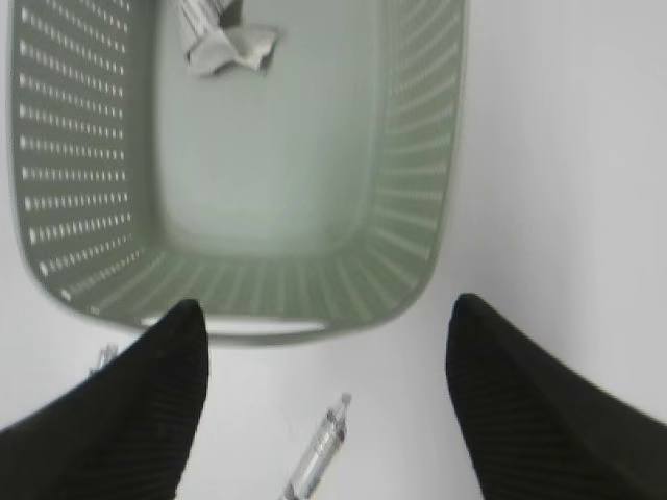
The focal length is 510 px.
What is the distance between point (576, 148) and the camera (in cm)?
27.7

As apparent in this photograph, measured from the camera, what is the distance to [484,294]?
280mm

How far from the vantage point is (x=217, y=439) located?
0.273 meters

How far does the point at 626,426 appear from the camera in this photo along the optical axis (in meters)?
0.070

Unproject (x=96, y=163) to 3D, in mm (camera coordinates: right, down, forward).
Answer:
(-103, -29, 222)

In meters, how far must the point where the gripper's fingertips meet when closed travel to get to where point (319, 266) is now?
0.141

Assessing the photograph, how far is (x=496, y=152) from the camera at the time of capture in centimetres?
27.4

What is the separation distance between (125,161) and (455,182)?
16.6cm

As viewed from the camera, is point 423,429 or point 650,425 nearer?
point 650,425

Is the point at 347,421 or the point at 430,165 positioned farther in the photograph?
the point at 347,421

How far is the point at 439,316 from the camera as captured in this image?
10.97 inches

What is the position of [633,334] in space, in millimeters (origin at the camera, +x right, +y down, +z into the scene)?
(167, 58, 290)

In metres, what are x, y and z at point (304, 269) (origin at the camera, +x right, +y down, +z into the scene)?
(-0.016, 0.019, 0.258)

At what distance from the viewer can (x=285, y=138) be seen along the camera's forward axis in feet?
0.864

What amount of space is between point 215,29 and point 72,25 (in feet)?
0.194

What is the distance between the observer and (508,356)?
0.296 ft

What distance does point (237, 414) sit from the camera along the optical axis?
273 millimetres

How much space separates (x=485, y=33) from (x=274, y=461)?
0.830ft

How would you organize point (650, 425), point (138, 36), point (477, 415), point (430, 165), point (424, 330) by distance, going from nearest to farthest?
point (650, 425)
point (477, 415)
point (430, 165)
point (138, 36)
point (424, 330)

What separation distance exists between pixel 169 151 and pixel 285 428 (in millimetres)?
158

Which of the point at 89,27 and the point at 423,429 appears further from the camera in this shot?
the point at 423,429

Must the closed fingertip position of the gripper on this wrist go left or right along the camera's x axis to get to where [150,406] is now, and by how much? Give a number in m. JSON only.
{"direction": "left", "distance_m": 0.030}

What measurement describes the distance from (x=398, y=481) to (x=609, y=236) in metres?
0.178

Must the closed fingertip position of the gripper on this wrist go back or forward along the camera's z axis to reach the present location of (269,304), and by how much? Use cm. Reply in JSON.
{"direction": "forward", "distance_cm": 9.0}

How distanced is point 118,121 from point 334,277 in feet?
0.408

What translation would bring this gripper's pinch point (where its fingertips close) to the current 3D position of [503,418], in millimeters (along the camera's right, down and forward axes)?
(31, 7, -31)

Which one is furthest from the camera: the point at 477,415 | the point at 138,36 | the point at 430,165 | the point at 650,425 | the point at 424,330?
the point at 424,330
